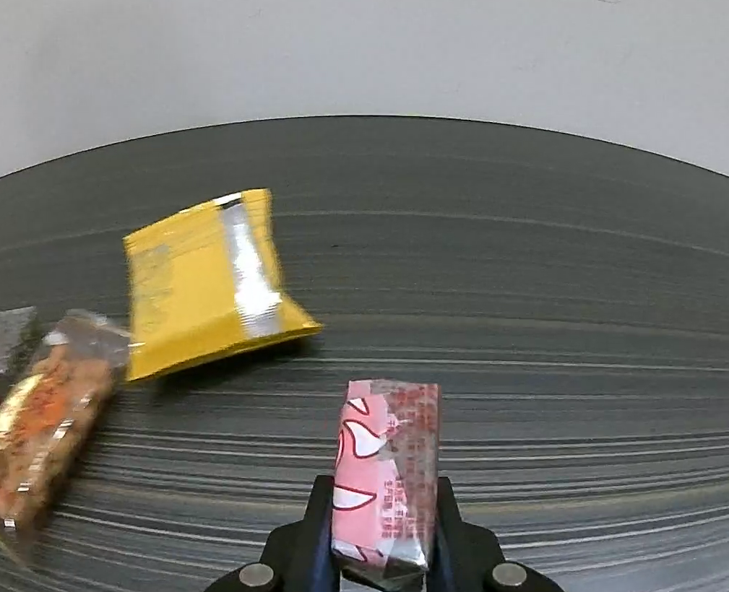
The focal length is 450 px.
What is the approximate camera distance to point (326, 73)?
0.315m

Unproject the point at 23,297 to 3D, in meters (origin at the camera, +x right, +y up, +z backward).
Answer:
(-0.192, 0.009, -0.200)

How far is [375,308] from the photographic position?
180 mm

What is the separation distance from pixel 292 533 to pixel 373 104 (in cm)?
31.9

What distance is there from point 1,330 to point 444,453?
18.4 centimetres

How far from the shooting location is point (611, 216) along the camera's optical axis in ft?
0.782

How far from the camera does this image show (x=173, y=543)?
0.111m

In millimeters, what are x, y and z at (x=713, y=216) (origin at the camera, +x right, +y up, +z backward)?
(256, 72, -257)

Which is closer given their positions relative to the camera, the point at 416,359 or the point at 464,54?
the point at 416,359

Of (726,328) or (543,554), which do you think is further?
(726,328)

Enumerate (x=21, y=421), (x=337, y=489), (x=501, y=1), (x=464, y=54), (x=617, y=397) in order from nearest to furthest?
(x=337, y=489) → (x=21, y=421) → (x=617, y=397) → (x=501, y=1) → (x=464, y=54)

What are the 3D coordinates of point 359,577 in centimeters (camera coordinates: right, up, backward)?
(-0.2, -6.5, -8.9)

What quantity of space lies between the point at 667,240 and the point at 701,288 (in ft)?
0.141

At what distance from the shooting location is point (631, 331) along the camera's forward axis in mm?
171

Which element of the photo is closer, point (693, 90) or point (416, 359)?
point (416, 359)

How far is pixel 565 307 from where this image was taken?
0.181 m

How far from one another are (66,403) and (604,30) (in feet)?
1.304

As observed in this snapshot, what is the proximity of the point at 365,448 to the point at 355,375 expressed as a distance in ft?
0.184

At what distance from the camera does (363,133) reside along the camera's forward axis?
1.014 feet

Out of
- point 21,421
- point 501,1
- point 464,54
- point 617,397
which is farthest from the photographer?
point 464,54

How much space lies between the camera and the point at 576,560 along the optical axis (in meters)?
0.104

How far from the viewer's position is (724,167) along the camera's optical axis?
0.317 metres

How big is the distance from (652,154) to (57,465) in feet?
1.489
